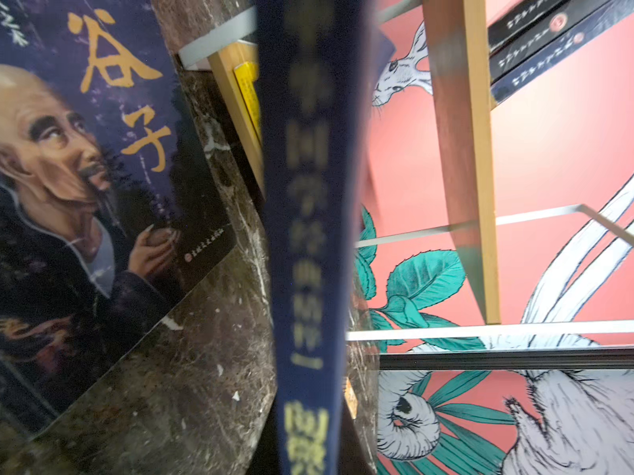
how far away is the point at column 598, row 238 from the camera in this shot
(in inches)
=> Estimated at 21.7 in.
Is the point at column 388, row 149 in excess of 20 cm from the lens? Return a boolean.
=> True
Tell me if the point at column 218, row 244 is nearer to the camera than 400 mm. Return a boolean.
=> True
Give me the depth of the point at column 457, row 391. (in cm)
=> Roughly 68.3 cm.
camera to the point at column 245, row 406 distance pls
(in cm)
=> Depth: 21.2 cm.
